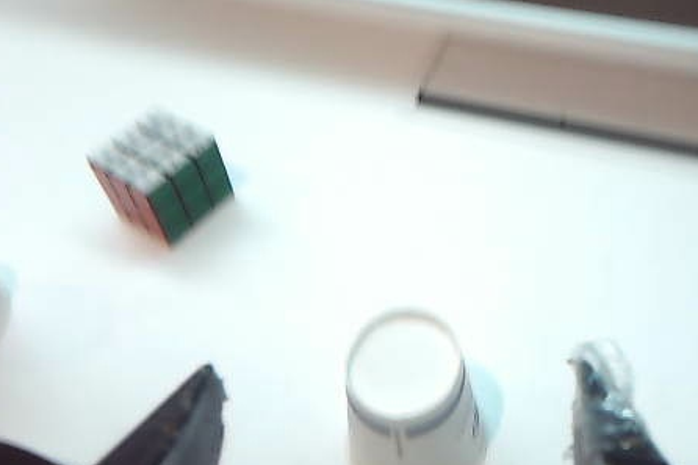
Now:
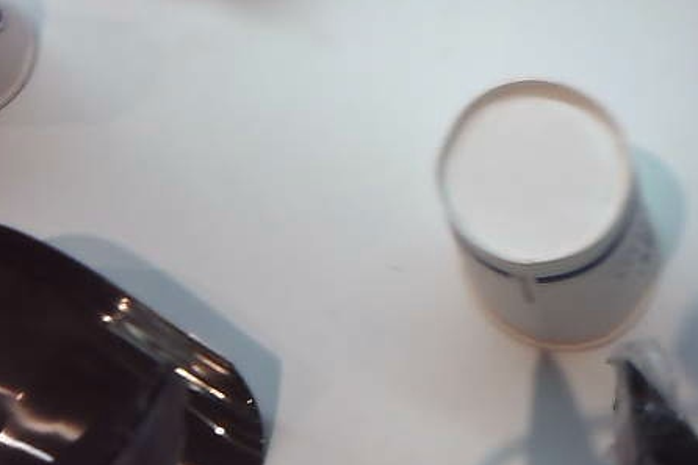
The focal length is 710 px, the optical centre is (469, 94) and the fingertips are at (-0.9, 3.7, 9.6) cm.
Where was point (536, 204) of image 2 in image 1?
[406, 382]
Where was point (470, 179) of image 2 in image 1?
[366, 369]
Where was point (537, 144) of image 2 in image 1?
[408, 347]
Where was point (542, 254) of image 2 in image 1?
[409, 411]
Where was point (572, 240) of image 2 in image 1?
[427, 401]
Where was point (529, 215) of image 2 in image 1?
[402, 388]
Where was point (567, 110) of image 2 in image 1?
[427, 329]
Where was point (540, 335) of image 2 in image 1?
out of view
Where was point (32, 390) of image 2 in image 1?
out of view
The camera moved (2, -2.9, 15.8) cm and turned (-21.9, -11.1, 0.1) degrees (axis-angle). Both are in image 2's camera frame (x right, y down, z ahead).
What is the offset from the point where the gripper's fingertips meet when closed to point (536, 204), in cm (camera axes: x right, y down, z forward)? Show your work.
Same point in image 1: (406, 382)
Lens distortion: small
Corrected for the turn = (406, 382) rotated by (21.9, 11.1, -0.1) degrees = (545, 96)
Shift in y = 96 - 204 = -108 px
Pixels from centre = 96 - 94 = 2 px
Depth = (focal length * move down - pixels from centre * move ahead) / shift = (710 * (-2.9) - 2 * 15.8) / (-108) = (-2059 - 31.6) / (-108) = -2090.6 / (-108) = 19.4 cm
Right of the camera = (x - centre x) * depth / focal length = (536 - 469) * 19.4 / 710 = 1.8 cm
Down from the camera = (y - centre y) * depth / focal length = (204 - 94) * 19.4 / 710 = 3.0 cm
Offset = (right, down, depth) - fingertips = (1.8, 3.0, 19.4) - (-0.9, 3.7, 9.6) = (2.7, -0.7, 9.8) cm
Between the fingers? no
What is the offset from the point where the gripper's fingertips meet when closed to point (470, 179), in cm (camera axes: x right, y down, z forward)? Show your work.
Same point in image 1: (366, 369)
Lens distortion: small
Corrected for the turn = (366, 369) rotated by (21.9, 11.1, -0.1) degrees = (508, 83)
Shift in y = 83 - 179 = -96 px
Pixels from centre = 83 - 94 = -11 px
Depth = (focal length * move down - pixels from centre * move ahead) / shift = (710 * (-2.9) - (-11) * 15.8) / (-96) = (-2059 - (-173.8)) / (-96) = -1885.2 / (-96) = 19.6 cm
Right of the camera = (x - centre x) * depth / focal length = (470 - 469) * 19.6 / 710 = 0.0 cm
Down from the camera = (y - centre y) * depth / focal length = (179 - 94) * 19.6 / 710 = 2.3 cm
Offset = (right, down, depth) - fingertips = (0.0, 2.3, 19.6) - (-0.9, 3.7, 9.6) = (0.9, -1.4, 10.0) cm
Between the fingers? no
